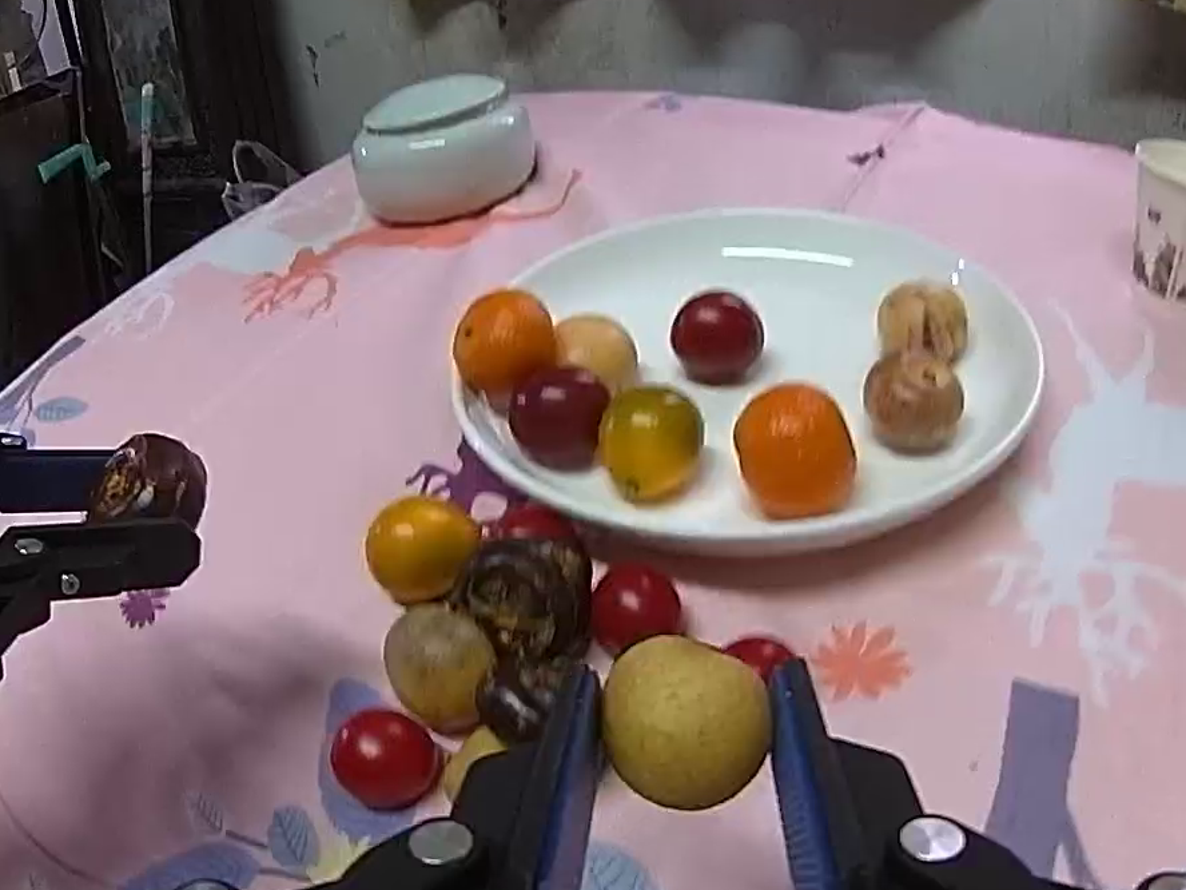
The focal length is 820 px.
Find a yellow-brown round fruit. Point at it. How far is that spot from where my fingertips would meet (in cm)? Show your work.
Where the fingertips would meet: at (695, 706), depth: about 12.9 cm
Yellow-brown round fruit: at (684, 723), depth: about 11.5 cm
Ahead = object depth - fingertip depth = 11.5 - 12.9 = -1.4 cm
Right of the fingertips: about -0.2 cm
Down from the fingertips: about -0.1 cm
Total distance = sqrt(ahead^2 + right^2 + down^2) = sqrt((-1.4)^2 + (-0.2)^2 + (-0.1)^2) = 1.4 cm
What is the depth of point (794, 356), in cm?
38.2
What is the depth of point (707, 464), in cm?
32.7
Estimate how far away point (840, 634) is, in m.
0.268
